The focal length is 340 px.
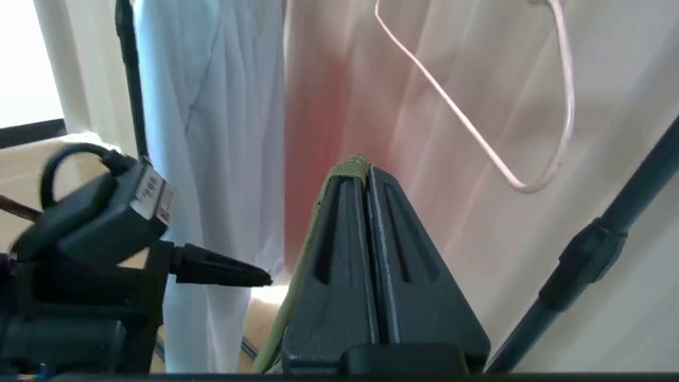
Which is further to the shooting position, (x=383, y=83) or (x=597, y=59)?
(x=383, y=83)

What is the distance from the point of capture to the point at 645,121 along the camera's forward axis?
0.422 meters

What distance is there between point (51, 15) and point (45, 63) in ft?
0.856

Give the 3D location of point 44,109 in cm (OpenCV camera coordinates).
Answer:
(-126.8, -36.9, 141.1)

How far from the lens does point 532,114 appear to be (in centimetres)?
49.6

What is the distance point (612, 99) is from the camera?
433 mm

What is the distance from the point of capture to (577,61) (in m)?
0.439

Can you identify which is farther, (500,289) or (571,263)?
(500,289)

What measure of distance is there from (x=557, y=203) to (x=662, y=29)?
248 mm

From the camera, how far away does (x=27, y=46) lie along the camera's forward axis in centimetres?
126.7

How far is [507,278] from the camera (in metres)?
0.624

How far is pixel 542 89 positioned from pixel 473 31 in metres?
0.129

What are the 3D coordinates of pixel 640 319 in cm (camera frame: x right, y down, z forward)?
(45.4, 18.8, 51.6)

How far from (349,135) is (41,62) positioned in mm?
1404

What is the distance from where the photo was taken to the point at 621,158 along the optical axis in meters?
0.454

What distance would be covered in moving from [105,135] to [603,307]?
1.597 m

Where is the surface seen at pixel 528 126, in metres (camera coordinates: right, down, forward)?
(0.280, -0.104, 0.506)

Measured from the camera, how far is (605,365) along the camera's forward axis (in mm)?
579

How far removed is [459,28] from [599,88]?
0.203 metres

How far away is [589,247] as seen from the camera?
237mm

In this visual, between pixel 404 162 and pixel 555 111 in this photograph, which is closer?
pixel 555 111

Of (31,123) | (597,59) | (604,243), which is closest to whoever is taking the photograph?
(604,243)

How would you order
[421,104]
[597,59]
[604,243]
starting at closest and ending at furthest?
[604,243] < [597,59] < [421,104]
